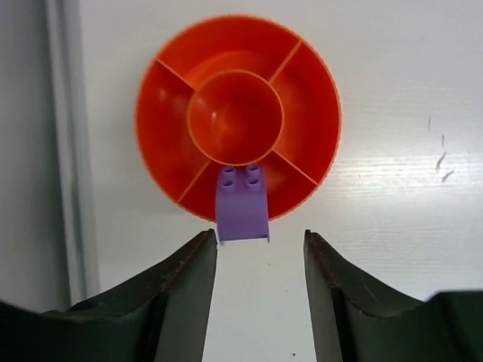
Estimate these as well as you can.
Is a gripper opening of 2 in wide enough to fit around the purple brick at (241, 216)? Yes.
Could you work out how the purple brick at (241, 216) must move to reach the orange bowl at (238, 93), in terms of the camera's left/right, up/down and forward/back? Left by 0.3 in, up by 3.7 in and forward by 2.4 in.
